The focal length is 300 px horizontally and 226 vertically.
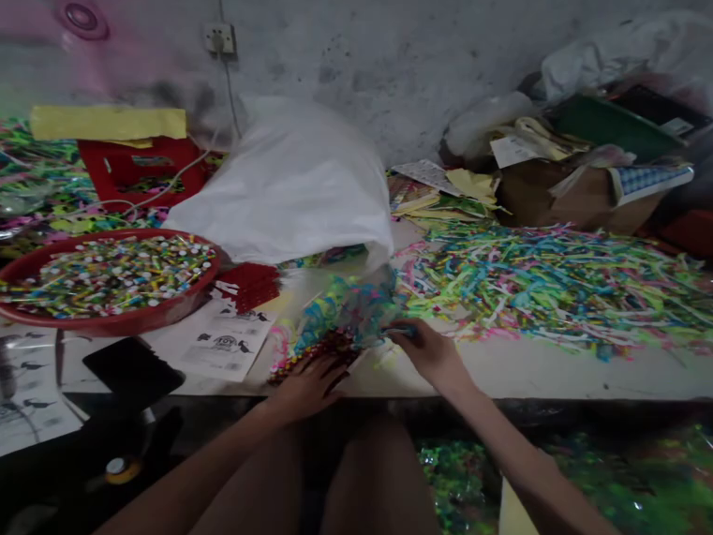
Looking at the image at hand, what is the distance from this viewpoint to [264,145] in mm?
727

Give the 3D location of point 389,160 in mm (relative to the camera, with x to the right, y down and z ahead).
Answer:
(143, -628, 1347)

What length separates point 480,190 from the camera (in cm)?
115.6

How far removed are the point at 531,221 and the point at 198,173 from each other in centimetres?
110.8

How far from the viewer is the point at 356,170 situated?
764 mm

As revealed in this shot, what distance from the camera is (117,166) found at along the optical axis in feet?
3.062

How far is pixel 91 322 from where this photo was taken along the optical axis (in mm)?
414

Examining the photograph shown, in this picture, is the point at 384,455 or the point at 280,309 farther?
the point at 280,309

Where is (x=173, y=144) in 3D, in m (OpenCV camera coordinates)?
(-0.471, -0.420, 0.740)

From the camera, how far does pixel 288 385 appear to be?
0.430m

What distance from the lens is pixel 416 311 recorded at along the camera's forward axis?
69.9 cm

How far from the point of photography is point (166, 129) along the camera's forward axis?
0.681 m

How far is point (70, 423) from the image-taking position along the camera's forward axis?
417 millimetres

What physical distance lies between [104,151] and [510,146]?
1.106 metres

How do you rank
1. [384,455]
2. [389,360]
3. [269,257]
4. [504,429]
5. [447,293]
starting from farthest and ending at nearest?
[447,293] > [269,257] > [389,360] > [384,455] > [504,429]

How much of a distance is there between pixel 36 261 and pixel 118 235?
0.150 m

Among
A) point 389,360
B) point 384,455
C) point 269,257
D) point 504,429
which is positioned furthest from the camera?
point 269,257

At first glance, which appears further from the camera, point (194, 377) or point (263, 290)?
point (263, 290)

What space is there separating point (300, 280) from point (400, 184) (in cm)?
75.6

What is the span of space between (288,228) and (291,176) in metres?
0.172

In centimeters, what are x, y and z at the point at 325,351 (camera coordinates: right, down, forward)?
(-6.1, 21.4, 55.5)

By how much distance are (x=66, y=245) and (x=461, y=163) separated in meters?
1.348

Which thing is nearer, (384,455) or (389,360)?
(384,455)
